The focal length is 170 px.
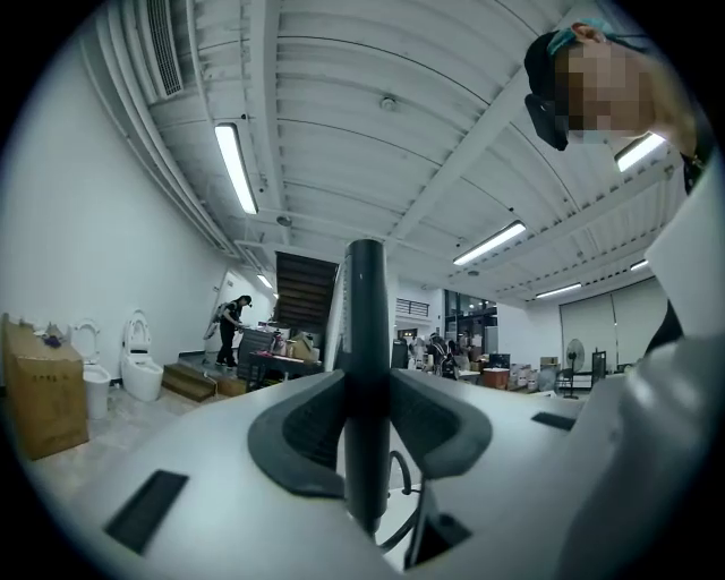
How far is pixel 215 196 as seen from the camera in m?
1.879

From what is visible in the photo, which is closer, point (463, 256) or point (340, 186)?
point (340, 186)

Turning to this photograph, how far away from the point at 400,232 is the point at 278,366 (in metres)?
2.401

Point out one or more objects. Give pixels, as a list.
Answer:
- handle (365, 341)

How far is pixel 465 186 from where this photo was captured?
1.492 m

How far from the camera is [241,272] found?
13.592 feet

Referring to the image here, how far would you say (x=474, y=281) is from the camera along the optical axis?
12.040ft

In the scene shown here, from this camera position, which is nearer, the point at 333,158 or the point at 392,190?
the point at 333,158

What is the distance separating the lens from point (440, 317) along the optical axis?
5.976 meters

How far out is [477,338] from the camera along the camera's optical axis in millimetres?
5495

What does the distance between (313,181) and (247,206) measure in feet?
2.711

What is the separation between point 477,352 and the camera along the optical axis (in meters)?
5.277

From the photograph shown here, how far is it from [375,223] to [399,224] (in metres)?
0.349

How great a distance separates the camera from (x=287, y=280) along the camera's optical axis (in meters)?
3.664

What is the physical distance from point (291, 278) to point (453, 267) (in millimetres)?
3473

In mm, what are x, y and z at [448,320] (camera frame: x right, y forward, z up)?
(3274, 6075, -1198)

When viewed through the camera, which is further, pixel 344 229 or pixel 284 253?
pixel 284 253

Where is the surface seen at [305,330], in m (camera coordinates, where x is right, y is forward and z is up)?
(-1.242, 3.531, -0.899)
